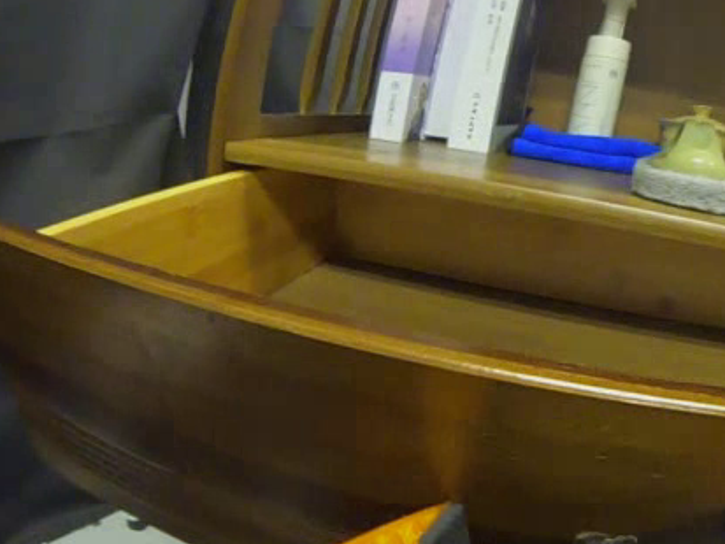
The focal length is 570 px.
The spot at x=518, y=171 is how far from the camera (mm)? 355mm
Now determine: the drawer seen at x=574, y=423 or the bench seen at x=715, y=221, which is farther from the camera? The bench
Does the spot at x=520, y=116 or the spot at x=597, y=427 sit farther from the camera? The spot at x=520, y=116
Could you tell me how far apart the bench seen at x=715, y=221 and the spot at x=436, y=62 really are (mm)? 300mm
